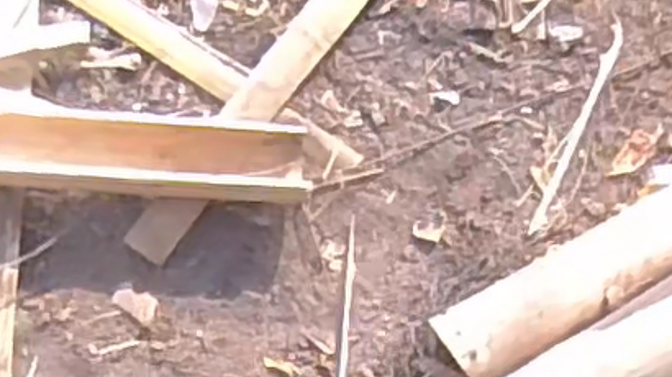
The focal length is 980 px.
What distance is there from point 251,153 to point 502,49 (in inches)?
10.74

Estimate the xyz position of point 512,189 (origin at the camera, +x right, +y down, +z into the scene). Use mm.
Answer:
(154, 1, 865)

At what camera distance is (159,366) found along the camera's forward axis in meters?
0.758

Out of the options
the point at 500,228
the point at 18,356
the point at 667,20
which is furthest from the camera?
the point at 667,20

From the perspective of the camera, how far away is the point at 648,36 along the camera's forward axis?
0.959 metres

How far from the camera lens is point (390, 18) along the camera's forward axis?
0.922 m

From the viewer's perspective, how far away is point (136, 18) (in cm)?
87.3

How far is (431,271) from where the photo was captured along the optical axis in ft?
2.692

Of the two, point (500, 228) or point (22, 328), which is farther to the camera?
point (500, 228)

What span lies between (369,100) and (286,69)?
84 mm

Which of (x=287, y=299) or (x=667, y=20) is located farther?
(x=667, y=20)

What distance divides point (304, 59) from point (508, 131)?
0.644ft

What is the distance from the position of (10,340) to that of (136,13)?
0.315 m

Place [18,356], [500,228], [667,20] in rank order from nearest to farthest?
1. [18,356]
2. [500,228]
3. [667,20]

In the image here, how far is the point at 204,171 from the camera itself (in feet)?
2.573

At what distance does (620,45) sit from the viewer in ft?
3.102

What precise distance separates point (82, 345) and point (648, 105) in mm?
553

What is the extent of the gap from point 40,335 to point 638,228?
482mm

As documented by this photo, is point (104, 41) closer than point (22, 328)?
No

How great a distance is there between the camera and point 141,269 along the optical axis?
2.575ft

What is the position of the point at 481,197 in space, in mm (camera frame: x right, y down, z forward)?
(126, 8, 858)

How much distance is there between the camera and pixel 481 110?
0.896 m

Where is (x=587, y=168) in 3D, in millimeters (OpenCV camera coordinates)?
(224, -18, 884)
